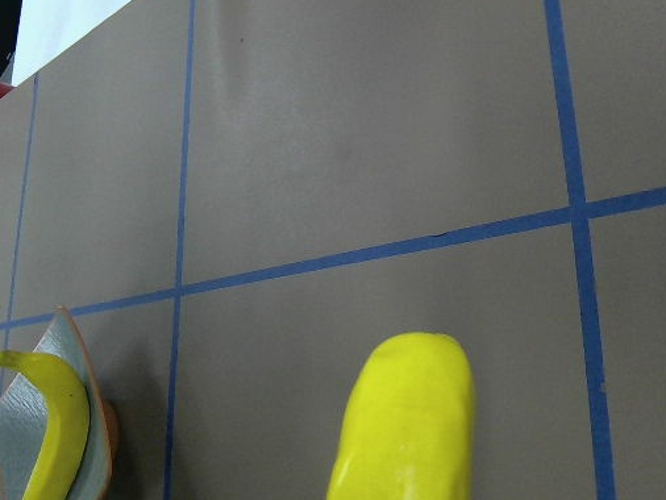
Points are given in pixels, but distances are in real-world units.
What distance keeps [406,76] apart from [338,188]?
0.333ft

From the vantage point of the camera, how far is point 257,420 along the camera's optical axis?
1.671 feet

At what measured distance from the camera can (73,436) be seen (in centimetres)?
59.9

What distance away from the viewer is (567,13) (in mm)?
391

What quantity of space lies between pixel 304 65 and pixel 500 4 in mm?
188

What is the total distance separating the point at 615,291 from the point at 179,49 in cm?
54.4

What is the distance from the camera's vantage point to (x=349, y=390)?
45.2cm

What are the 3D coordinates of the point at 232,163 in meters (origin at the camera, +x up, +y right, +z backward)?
(0.084, -0.098, -0.592)

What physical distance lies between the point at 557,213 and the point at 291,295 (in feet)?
0.747

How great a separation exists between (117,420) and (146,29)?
464mm

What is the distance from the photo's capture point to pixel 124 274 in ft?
2.254

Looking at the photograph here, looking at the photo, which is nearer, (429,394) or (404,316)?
(429,394)

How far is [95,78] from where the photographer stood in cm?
81.9

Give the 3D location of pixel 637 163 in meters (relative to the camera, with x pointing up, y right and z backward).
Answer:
(0.049, 0.174, -0.347)

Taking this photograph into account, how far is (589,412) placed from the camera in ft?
1.114

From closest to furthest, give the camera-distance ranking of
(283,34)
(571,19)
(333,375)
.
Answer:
(571,19), (333,375), (283,34)

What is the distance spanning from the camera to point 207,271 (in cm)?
58.9

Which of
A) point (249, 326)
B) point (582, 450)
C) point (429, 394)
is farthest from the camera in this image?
point (249, 326)

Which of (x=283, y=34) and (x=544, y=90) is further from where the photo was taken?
(x=283, y=34)

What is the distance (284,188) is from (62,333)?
296mm

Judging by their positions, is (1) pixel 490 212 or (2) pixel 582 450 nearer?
(2) pixel 582 450

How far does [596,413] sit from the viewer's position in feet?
1.104

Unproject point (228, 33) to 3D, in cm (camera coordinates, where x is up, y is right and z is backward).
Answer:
(22.5, -10.9, -63.4)
